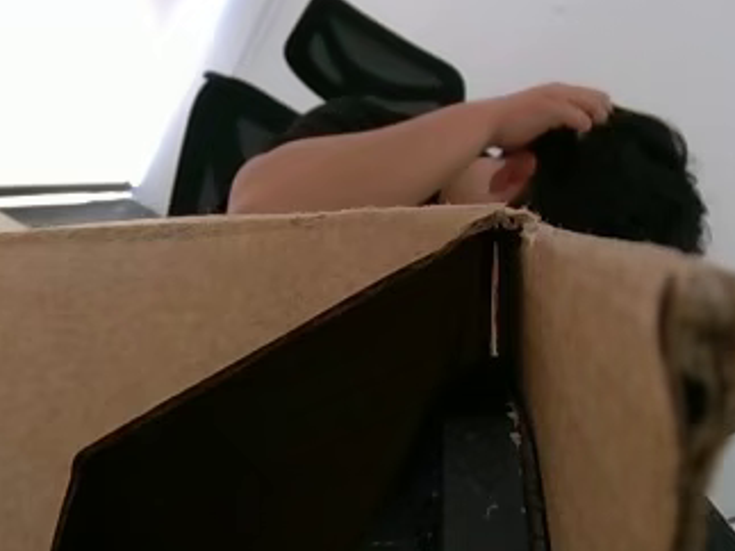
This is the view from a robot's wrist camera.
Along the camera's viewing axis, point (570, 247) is 6.9 centimeters out.
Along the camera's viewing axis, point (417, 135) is 93.6 centimeters out.
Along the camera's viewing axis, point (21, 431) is 7.8 centimeters out.
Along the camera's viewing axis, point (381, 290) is 7.7 centimeters out.
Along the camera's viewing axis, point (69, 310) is 8.3 centimeters out.
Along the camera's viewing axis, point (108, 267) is 8.5 centimeters out.
